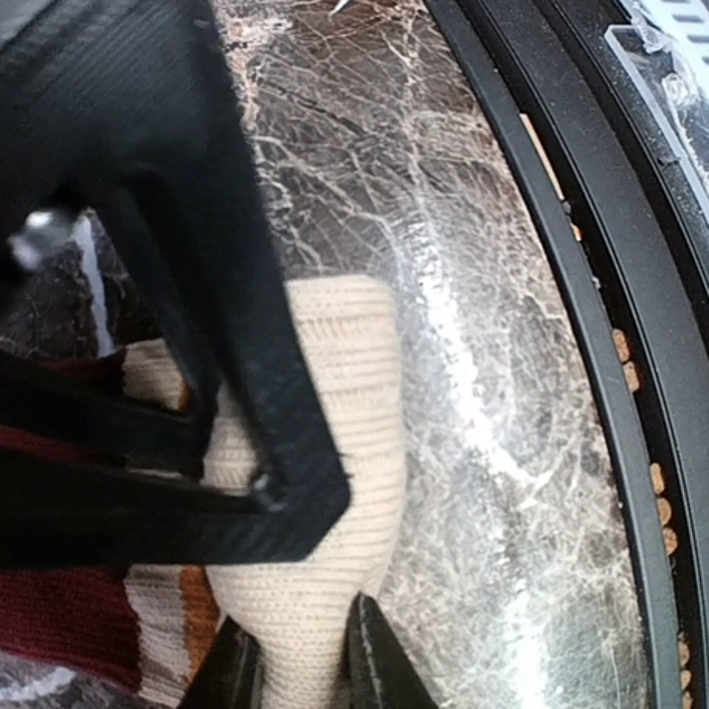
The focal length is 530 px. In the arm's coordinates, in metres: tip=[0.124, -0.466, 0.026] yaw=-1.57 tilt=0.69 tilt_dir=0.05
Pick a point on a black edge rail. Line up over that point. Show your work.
Black edge rail: at (590, 320)
Going straight down, the gripper lands at: (303, 616)
Gap right in the image: about 0.072 m
Gap up in the image: about 0.061 m
Image right, in the arm's axes = (cos(yaw), sin(yaw)) = (cos(-1.57), sin(-1.57)) = (0.001, -1.000)
Image up, in the arm's axes = (-sin(yaw), cos(yaw)) = (1.000, 0.001)
Move = gap right * image right + gap up * image up = 0.072 * (0.001, -1.000) + 0.061 * (1.000, 0.001) = (0.061, -0.072) m
Goal = tip + move = (0.124, -0.466) + (0.061, -0.072) = (0.185, -0.538) m
Distance to move = sqrt(0.061^2 + (-0.072)^2) = 0.094 m
Lined up already (within 0.02 m)? 0.094 >= 0.02, so no
